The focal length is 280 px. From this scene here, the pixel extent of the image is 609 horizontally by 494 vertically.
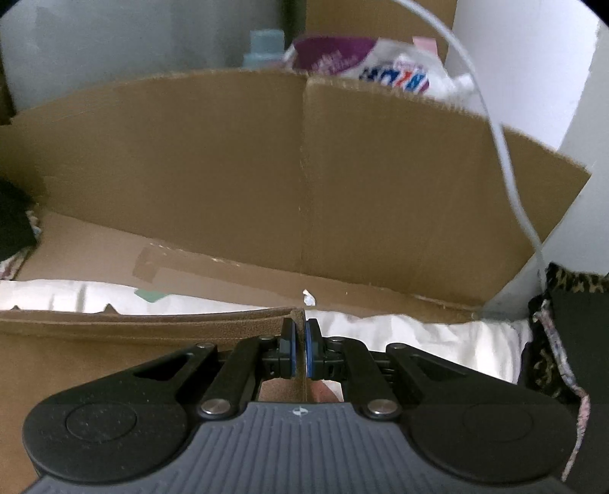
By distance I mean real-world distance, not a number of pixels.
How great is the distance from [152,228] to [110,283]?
95 mm

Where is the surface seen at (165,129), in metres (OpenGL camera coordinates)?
(-0.128, 0.121, -0.222)

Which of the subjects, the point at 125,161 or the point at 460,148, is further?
the point at 125,161

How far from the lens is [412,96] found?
148mm

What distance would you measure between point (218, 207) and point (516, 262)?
0.312m

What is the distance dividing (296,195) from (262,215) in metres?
0.047

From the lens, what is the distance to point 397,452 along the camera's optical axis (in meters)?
0.041

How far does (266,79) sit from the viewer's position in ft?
0.558

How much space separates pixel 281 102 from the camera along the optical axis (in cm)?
18.1

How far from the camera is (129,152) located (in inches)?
9.96

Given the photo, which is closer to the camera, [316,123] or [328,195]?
[316,123]

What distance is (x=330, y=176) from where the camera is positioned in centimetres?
21.8

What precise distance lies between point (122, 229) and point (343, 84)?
1.221 ft

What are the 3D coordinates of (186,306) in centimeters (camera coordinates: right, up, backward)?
(-12.2, -5.2, -27.7)

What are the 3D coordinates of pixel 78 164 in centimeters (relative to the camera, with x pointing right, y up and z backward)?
(-31.5, 13.1, -28.5)

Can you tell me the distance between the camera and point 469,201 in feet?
0.628

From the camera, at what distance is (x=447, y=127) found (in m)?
0.154

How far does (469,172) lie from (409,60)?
0.111 m

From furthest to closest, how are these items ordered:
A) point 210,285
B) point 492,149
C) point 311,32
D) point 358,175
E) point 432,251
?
point 311,32 > point 210,285 > point 432,251 > point 358,175 > point 492,149

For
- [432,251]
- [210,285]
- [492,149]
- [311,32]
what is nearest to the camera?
[492,149]

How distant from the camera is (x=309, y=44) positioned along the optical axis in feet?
0.616

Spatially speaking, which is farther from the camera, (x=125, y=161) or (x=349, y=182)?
(x=125, y=161)

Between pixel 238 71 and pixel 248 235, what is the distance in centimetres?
17.3
